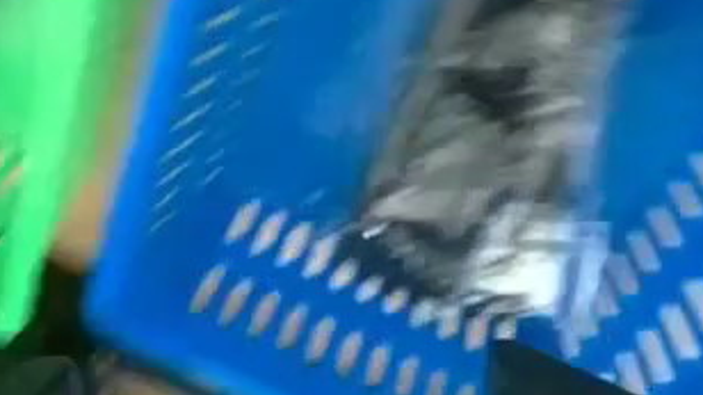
How far away from the viewer does point (393, 213) sit? Roughly is fine. Reply in plain English.
=> Relative to the camera, point (393, 213) sits at a depth of 20 cm.
Is point (81, 293) less than 50 cm away from where the picture was taken? (Y/N)
=> Y
Which of point (90, 247) and point (167, 320) is at the greater distance from the camera? Reply in plain English.
=> Of the two, point (90, 247) and point (167, 320), the farther is point (90, 247).
Compute the depth of point (386, 170) in camera coordinates. Roughly is fine. Reply in plain English.
=> Point (386, 170) appears at a camera distance of 19 cm.
